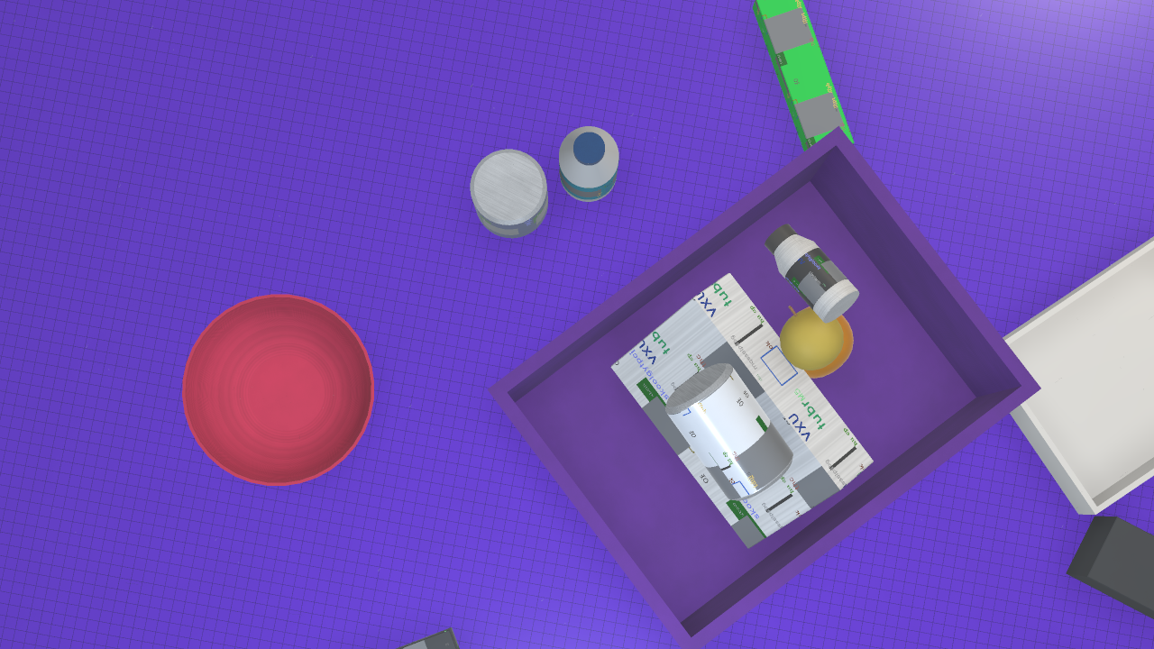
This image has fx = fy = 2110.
From the box seen at (773, 387) to the bottle seen at (588, 163) it is 0.27 m.
As the crow flies, the can seen at (509, 193) to the bowl seen at (278, 389) is 0.32 m.
From the viewpoint of this photo, the box seen at (773, 387) is 1.97 m away.
As far as I can tell, the surface at (680, 588) is 2.10 m from the camera.
